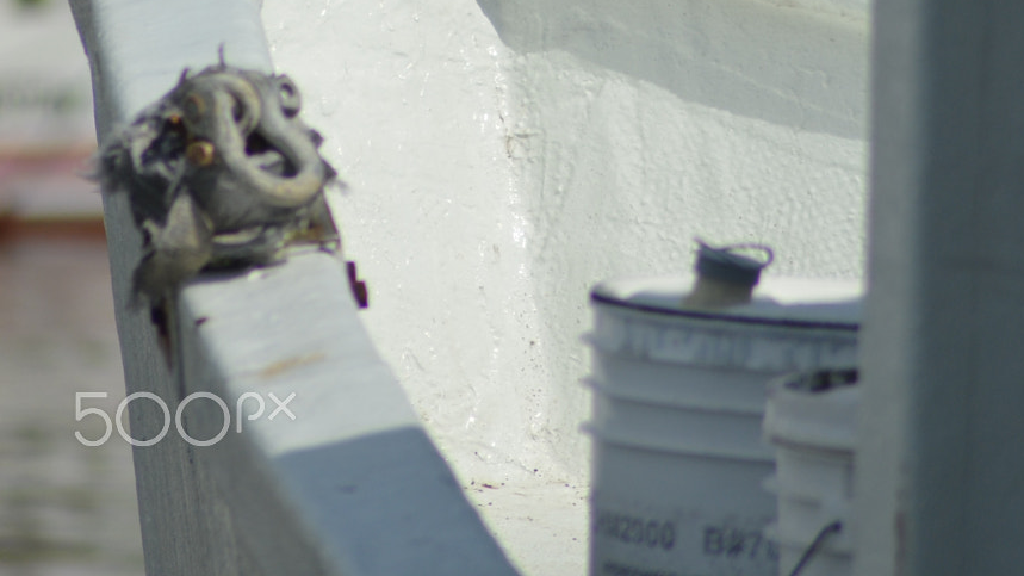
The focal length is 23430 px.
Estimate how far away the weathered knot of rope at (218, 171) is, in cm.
1474.1
